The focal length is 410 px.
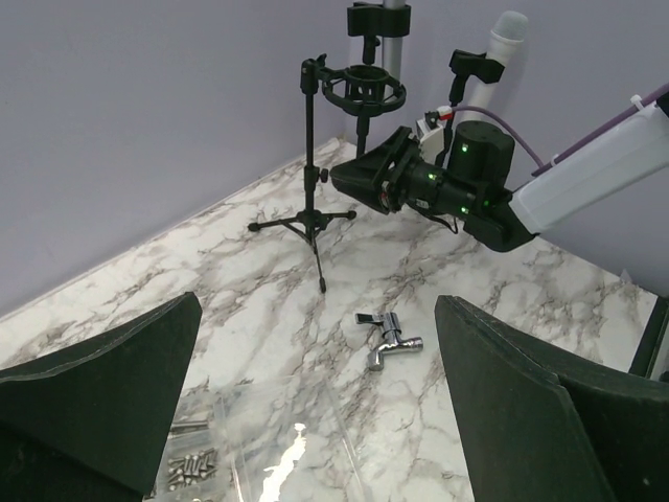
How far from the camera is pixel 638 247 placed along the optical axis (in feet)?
2.293

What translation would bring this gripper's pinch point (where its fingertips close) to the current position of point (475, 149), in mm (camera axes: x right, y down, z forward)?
(169, -145, 332)

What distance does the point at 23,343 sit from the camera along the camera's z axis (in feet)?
1.820

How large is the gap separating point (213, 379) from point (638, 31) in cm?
73.9

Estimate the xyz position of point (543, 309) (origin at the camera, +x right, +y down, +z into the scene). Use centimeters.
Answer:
(32.6, 8.4, 64.5)

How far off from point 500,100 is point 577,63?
132 mm

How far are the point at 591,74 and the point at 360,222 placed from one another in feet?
1.416

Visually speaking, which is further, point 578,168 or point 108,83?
point 108,83

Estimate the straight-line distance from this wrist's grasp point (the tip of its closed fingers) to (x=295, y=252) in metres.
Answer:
0.559

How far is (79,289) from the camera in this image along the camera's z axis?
625 millimetres

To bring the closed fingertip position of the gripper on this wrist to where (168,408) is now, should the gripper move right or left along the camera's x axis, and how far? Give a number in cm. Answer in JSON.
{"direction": "left", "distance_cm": 4.5}

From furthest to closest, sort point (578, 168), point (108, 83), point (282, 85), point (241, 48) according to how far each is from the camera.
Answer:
point (282, 85) > point (241, 48) > point (108, 83) > point (578, 168)

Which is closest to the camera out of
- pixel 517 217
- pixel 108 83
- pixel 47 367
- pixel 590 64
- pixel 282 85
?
pixel 47 367

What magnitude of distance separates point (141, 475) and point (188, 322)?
0.160ft

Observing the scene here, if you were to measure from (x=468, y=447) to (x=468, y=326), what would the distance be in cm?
3.5

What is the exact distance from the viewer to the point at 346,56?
88.1 centimetres

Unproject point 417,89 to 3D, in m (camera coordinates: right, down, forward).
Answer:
(0.161, -0.334, 0.819)

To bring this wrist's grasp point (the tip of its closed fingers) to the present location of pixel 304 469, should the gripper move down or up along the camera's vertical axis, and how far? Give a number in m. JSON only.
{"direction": "down", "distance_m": 0.222}

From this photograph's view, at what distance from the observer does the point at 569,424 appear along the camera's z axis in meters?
0.066

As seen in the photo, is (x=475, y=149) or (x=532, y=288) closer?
(x=475, y=149)

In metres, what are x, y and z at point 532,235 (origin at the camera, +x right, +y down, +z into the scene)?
(0.231, -0.024, 0.483)

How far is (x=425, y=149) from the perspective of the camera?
591 mm

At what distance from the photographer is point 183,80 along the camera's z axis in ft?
2.043

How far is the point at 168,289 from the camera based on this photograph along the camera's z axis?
63.4 cm

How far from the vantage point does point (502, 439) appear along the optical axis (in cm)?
9.2

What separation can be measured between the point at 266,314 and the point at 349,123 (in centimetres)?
57.7

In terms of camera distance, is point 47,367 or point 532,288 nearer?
point 47,367
